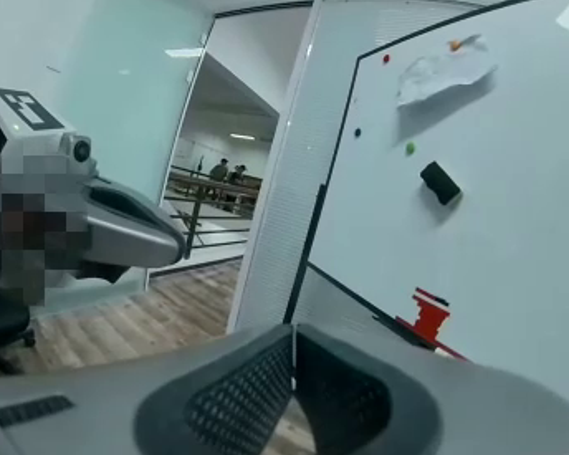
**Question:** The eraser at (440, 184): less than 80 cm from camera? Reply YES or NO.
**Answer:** YES

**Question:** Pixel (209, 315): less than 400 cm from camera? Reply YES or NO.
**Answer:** YES

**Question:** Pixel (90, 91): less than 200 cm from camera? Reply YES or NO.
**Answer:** YES

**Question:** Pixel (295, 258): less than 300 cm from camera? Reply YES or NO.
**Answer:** YES

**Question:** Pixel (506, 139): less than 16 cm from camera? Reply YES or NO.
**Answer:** NO

